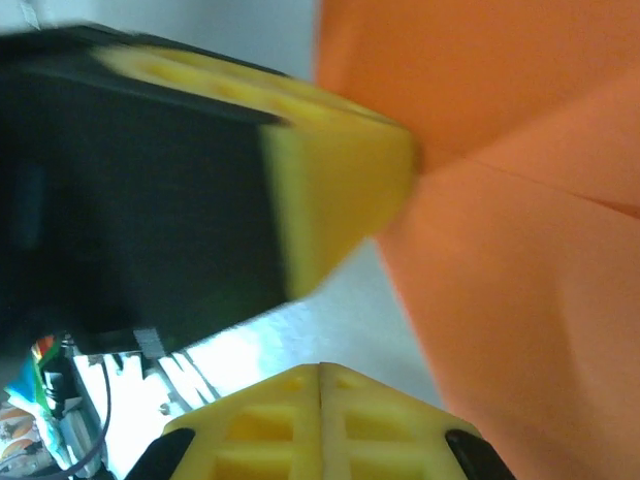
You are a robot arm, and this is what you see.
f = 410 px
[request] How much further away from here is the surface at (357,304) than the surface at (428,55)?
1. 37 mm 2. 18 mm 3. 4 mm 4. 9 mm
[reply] 1
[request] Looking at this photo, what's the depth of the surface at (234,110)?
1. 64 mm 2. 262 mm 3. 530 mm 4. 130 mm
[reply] 1
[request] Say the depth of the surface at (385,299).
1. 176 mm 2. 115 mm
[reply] 2
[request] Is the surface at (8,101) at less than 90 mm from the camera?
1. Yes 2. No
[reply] 1
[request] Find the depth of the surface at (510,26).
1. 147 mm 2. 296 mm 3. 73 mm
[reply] 3
